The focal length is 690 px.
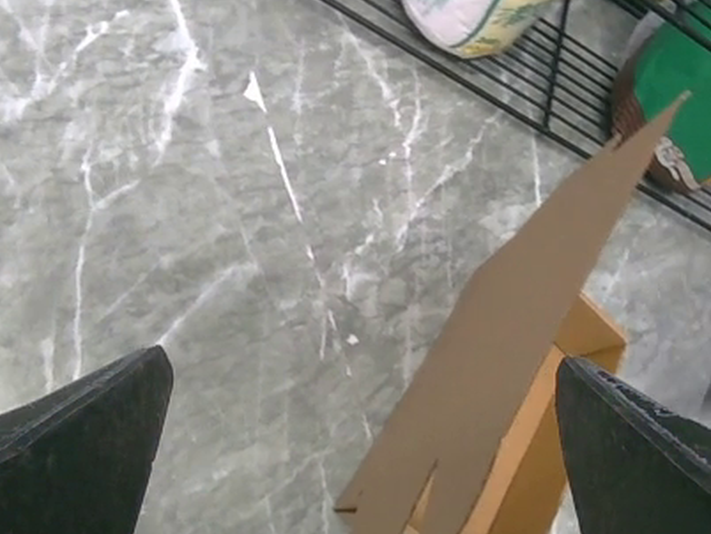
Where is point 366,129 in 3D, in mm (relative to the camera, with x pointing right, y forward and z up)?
(8, 452, 89)

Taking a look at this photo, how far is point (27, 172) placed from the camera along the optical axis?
35.5 centimetres

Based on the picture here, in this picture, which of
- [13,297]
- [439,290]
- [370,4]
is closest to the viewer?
[13,297]

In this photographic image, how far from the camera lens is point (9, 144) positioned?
1.169 feet

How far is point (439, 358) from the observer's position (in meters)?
0.377

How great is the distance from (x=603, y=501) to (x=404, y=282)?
31.4 cm

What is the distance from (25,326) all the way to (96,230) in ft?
0.194

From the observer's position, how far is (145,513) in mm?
326

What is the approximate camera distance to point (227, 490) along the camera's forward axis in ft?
1.129

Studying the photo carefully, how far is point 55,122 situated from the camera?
369mm

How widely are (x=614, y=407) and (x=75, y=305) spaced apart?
29.5 cm

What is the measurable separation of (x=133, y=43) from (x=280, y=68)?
8.8 cm

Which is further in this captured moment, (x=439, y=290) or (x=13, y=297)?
(x=439, y=290)

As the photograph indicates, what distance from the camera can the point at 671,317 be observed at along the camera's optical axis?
1.688 ft

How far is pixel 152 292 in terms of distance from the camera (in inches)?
14.22

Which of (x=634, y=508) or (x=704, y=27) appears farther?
(x=704, y=27)

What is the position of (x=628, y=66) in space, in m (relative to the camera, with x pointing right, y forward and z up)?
(0.209, 0.522, 0.154)

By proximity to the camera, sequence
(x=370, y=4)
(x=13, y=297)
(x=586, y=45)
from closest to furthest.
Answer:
(x=13, y=297)
(x=370, y=4)
(x=586, y=45)

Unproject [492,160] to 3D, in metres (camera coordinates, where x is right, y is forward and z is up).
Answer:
(0.097, 0.489, 0.076)

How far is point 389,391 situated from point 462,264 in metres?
0.102

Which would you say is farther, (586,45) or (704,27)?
(586,45)

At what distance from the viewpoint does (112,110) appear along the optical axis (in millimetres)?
384
